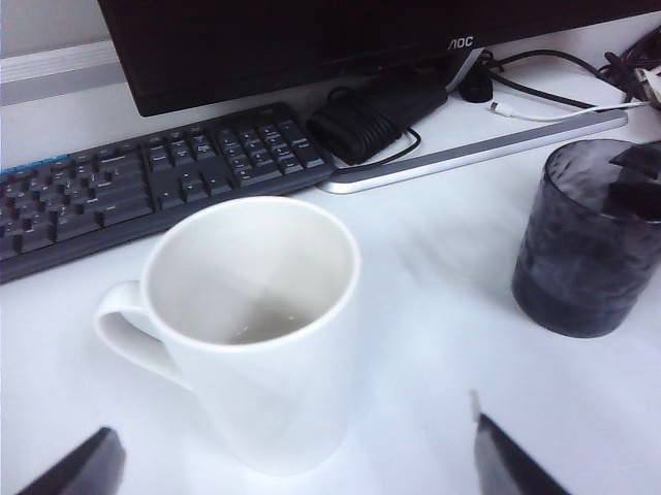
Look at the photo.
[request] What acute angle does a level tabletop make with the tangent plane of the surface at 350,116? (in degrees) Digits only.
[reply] 14
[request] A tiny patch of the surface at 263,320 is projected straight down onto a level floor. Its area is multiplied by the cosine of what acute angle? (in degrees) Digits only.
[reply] 78
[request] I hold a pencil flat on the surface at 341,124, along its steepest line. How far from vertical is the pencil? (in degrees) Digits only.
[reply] 74
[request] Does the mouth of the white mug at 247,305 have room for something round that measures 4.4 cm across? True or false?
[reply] true
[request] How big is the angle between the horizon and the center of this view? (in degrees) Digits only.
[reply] 44
